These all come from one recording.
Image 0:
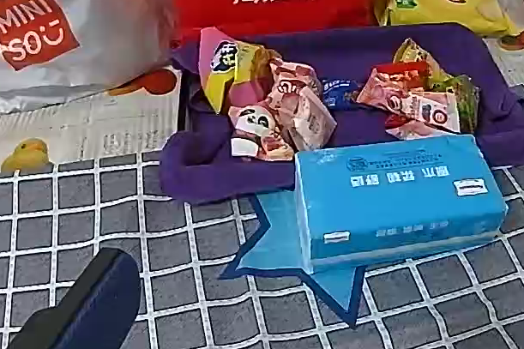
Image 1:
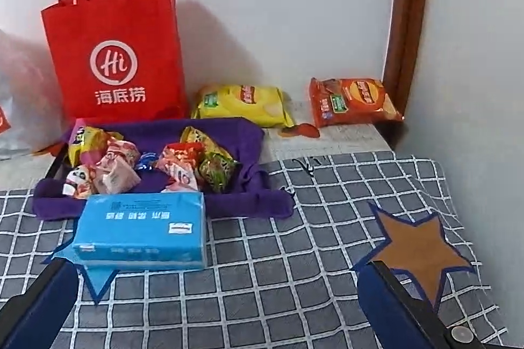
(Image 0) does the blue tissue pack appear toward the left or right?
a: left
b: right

b

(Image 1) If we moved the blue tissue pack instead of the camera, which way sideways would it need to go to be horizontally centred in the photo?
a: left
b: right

b

